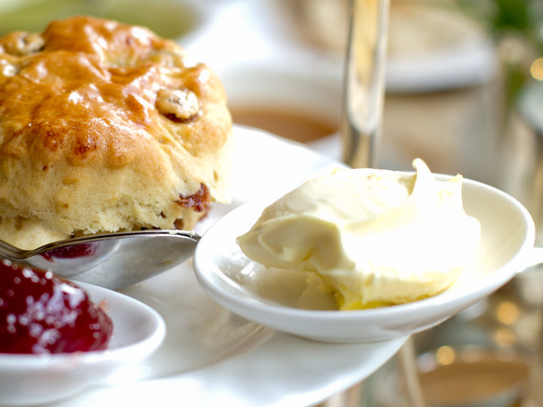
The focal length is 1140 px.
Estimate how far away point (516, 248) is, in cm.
20.0
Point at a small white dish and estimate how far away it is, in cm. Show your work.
Position in the image: (381, 321)
Endpoints: (208, 293), (532, 256)
Size in the image = sqrt((532 - 208)^2 + (293 - 256)^2) = 326 px
Physical size ≈ 5.7 cm
Depth = focal length * physical size / size in the image = 1140 * 5.7 / 326 = 19.9 cm
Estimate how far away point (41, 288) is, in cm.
19.0
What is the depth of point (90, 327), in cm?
18.9
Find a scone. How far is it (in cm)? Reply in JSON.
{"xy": [64, 137], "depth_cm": 21.6}
